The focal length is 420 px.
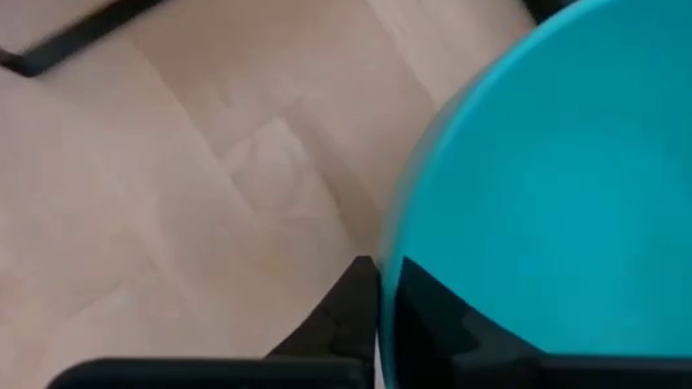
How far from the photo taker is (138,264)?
0.175 m

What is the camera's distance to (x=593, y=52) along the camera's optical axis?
0.109 metres

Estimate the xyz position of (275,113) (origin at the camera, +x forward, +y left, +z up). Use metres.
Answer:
(0.185, 0.032, 0.036)

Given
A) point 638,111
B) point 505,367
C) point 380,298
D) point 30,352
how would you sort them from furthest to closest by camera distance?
point 30,352 → point 638,111 → point 380,298 → point 505,367

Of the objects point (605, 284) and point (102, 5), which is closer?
point (605, 284)

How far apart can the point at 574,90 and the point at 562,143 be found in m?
0.016

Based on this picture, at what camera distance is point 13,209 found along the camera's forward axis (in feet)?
0.548

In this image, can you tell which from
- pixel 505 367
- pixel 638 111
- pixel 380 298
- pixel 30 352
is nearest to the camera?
pixel 505 367

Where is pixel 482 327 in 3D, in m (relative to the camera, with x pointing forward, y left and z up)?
(0.067, -0.022, -0.022)

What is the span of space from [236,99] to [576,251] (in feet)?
0.473

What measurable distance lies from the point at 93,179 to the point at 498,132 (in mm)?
160

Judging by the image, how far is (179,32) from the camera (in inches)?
7.05

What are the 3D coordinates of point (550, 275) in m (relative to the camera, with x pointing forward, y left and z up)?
(0.134, -0.065, -0.026)

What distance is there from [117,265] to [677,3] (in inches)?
8.09

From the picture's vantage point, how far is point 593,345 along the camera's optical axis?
13.9 cm

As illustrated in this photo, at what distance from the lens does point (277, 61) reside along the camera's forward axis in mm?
186

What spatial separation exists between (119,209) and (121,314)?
4.5 cm

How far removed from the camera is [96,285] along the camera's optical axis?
172 mm

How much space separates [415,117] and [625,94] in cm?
8.9

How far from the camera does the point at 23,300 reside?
16.7cm

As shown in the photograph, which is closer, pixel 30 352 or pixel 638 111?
pixel 638 111

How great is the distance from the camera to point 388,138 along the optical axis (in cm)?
19.3

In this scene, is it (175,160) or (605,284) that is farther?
(175,160)
